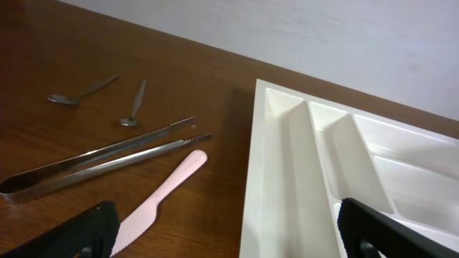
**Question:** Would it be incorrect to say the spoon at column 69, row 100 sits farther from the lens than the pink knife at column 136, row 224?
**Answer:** no

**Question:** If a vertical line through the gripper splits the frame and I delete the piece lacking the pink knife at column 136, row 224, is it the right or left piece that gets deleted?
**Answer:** right

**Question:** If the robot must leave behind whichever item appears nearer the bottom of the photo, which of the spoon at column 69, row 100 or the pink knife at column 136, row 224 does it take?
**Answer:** the spoon

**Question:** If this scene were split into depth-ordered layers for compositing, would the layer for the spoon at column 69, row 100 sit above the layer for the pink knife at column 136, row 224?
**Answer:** no

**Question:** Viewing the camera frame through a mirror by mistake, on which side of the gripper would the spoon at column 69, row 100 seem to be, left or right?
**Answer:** right

